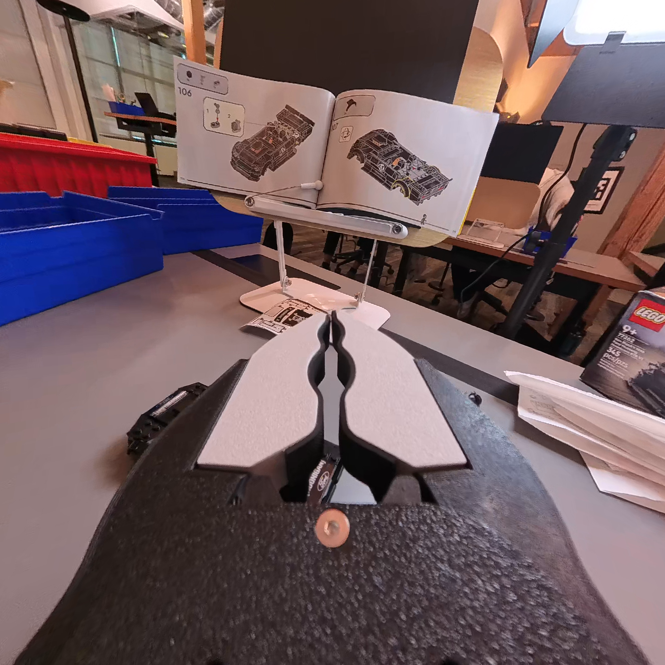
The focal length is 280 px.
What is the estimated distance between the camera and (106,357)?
302 mm

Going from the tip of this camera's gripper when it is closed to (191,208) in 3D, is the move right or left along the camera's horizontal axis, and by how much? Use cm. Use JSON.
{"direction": "left", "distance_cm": 29.4}

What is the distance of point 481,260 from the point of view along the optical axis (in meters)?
1.49

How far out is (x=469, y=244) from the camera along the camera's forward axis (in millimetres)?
1407

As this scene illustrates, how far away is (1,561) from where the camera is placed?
15.4 centimetres

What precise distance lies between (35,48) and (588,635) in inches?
311.35

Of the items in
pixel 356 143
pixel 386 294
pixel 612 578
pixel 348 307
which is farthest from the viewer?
pixel 386 294

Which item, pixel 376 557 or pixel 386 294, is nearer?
pixel 376 557

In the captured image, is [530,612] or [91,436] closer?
[530,612]

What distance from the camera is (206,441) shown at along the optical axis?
0.226 ft

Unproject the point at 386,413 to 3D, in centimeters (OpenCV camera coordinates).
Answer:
(1.5, 2.2, 7.6)

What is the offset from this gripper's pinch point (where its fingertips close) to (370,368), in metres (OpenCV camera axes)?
(0.013, 0.020, -0.052)

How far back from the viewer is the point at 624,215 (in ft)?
5.92

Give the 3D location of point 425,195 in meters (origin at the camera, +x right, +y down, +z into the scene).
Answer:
(0.099, -0.146, 0.297)

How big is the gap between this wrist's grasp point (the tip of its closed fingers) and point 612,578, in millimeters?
264

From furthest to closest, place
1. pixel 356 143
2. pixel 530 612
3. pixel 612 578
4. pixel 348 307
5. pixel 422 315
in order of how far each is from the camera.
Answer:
1. pixel 422 315
2. pixel 348 307
3. pixel 356 143
4. pixel 612 578
5. pixel 530 612

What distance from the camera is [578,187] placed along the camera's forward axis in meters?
0.40

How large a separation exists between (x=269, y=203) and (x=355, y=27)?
21.0 cm

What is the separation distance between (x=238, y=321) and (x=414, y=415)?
37.0 cm

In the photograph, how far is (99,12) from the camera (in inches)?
159.59

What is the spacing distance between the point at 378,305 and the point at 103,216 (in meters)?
0.54

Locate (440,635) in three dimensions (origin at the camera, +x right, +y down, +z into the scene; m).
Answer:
(0.015, 0.042, 0.038)

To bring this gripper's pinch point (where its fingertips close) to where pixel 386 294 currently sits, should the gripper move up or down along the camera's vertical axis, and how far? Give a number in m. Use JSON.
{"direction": "up", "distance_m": 0.071}

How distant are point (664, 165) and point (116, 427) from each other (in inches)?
109.31

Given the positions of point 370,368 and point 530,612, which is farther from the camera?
point 370,368

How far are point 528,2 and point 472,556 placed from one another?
6392mm

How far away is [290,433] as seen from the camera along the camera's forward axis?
7.1 cm
